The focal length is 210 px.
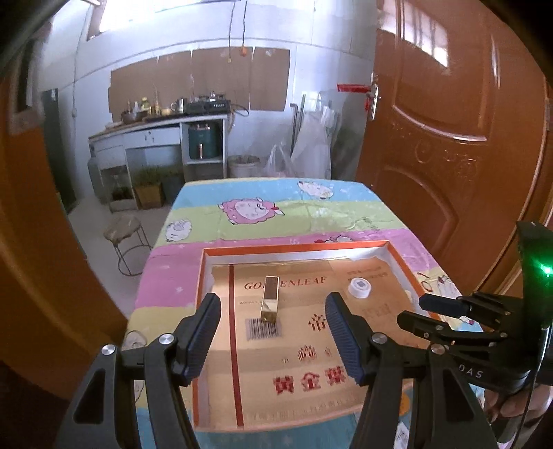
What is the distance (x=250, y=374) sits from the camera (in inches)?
7.24

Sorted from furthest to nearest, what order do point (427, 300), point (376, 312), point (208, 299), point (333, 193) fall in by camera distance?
1. point (333, 193)
2. point (376, 312)
3. point (427, 300)
4. point (208, 299)

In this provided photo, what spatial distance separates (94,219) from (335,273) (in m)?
2.149

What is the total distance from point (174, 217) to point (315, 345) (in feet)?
1.174

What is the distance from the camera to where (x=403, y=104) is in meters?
0.599

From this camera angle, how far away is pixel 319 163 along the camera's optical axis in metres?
1.359

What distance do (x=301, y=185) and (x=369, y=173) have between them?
57.5 centimetres

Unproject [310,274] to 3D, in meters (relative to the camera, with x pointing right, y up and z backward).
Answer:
(0.051, -0.047, -0.300)

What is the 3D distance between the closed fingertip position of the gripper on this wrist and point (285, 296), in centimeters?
14.0

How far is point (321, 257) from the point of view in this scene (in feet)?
1.057

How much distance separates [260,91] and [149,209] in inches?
57.50

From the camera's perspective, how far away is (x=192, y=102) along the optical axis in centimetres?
121.2

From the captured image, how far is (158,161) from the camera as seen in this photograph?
162.9 cm

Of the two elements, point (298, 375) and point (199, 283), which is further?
point (199, 283)

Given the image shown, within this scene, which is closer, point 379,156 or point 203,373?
point 203,373

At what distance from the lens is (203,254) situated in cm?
27.4

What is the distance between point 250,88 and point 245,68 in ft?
0.686

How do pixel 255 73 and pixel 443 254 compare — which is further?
pixel 255 73

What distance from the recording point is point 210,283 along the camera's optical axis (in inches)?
10.79

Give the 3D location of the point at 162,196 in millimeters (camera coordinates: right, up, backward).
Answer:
(-966, 387, -1626)

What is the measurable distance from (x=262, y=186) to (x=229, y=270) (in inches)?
11.83

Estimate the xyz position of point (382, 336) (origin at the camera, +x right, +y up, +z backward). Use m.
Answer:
(0.045, -0.040, -0.074)

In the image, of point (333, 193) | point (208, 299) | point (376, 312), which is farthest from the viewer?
point (333, 193)

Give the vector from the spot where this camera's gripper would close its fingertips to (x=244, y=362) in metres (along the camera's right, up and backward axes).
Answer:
(-0.031, -0.090, -0.062)

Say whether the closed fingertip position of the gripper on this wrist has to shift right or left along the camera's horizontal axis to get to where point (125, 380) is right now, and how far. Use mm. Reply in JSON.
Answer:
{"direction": "left", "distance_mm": 59}

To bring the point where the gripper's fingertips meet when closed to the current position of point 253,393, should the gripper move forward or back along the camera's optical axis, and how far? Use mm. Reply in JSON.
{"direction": "forward", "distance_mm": 38}

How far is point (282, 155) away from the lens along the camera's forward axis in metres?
1.225
